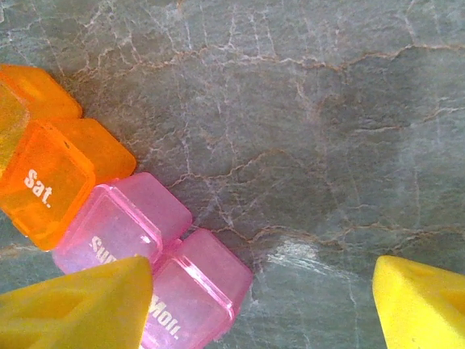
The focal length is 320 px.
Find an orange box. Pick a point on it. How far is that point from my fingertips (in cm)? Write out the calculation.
Where the fingertips would meet: pixel (262, 271), depth ≈ 9.3 cm
Orange box: pixel (63, 157), depth ≈ 9.6 cm
Forward = object depth - fingertip depth = 9.6 - 9.3 = 0.3 cm
Right of the fingertips ≈ -6.1 cm
Down from the fingertips ≈ -3.4 cm
Total distance = √(forward² + right² + down²) = √(0.3² + (-6.1)² + (-3.4)²) = 7.0 cm
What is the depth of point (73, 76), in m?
0.117
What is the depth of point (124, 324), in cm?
7.7
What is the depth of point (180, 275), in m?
0.093
